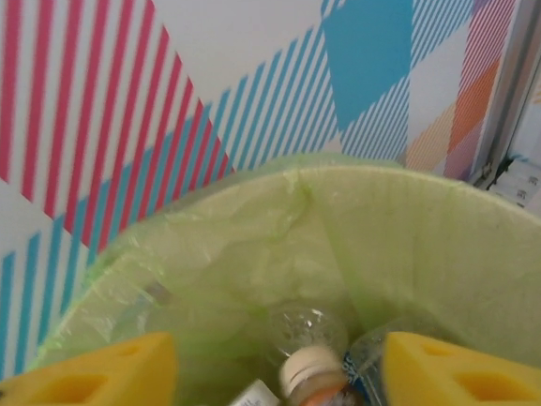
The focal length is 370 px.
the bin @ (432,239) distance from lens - 0.200m
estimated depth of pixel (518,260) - 0.164m
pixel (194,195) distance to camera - 0.197m
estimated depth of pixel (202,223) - 0.191m
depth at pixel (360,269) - 0.255m
